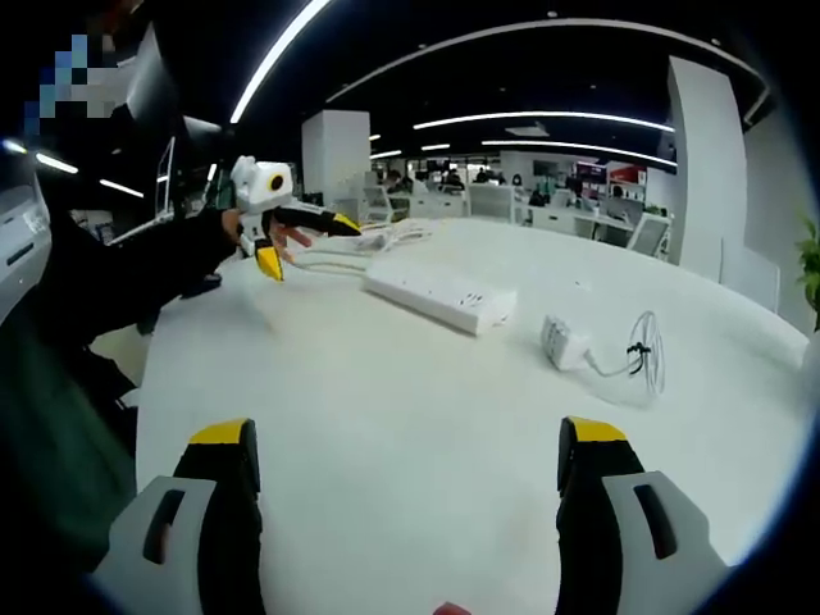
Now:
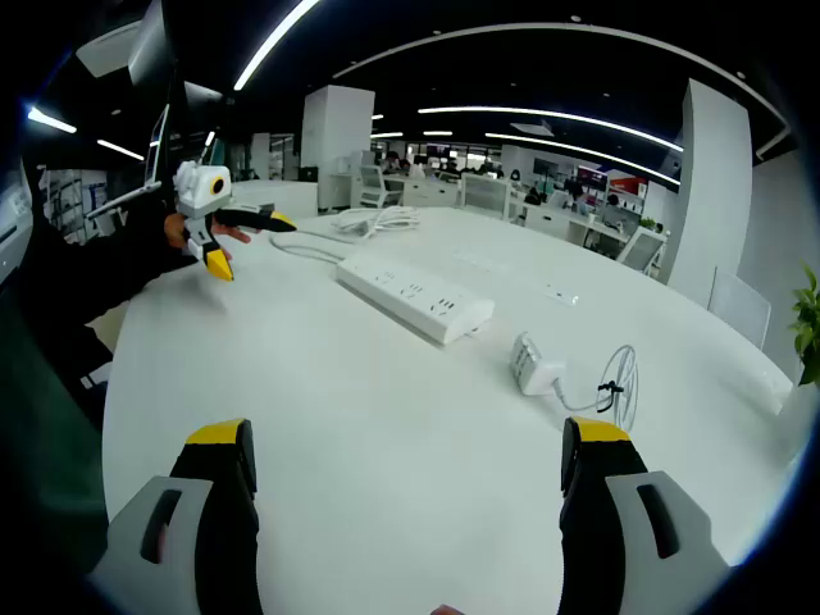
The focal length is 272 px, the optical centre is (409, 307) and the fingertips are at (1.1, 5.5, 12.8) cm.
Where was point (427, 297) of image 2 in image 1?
[455, 294]
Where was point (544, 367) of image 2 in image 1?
[574, 340]
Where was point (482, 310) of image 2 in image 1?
[507, 300]
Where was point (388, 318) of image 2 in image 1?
[419, 317]
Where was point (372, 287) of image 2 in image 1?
[400, 291]
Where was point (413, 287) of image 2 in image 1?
[438, 287]
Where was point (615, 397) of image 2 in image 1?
[644, 358]
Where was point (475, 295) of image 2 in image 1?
[499, 288]
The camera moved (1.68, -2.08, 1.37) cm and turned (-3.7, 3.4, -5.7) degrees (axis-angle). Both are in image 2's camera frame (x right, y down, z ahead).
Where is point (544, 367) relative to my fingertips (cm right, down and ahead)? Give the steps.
In image 1: (574, 340)
Lens distortion: noticeable, but triangulation still works here
Corrected for the turn = (574, 340) rotated by (3.7, -3.4, 5.7) degrees = (549, 336)
Disparity in y = 336 - 367 = -31 px
Pixels from centre = 336 - 307 = 29 px
Depth = (focal length * move down - pixels from centre * move ahead) / disparity = (272 * (-2.08) - 29 * 1.37) / (-31) = (-565.76 - 39.73) / (-31) = -605.49 / (-31) = 19.5 cm
Right of the camera ~ 10.8 cm
Down from the camera ~ 4.8 cm
Offset = (right, down, depth) - fingertips = (10.8, 4.8, 19.5) - (1.1, 5.5, 12.8) = (9.7, -0.7, 6.7) cm
Between the fingers? no
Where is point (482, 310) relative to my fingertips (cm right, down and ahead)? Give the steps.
In image 1: (507, 300)
Lens distortion: small
Corrected for the turn = (507, 300) rotated by (3.7, -3.4, 5.7) degrees = (490, 292)
Disparity in y = 292 - 310 = -18 px
Pixels from centre = 292 - 307 = -15 px
Depth = (focal length * move down - pixels from centre * move ahead) / disparity = (272 * (-2.08) - (-15) * 1.37) / (-18) = (-565.76 - (-20.55)) / (-18) = -545.21 / (-18) = 30.3 cm
Right of the camera ~ 8.3 cm
Down from the camera ~ 0.4 cm
Offset = (right, down, depth) - fingertips = (8.3, 0.4, 30.3) - (1.1, 5.5, 12.8) = (7.2, -5.1, 17.5) cm
Between the fingers? no
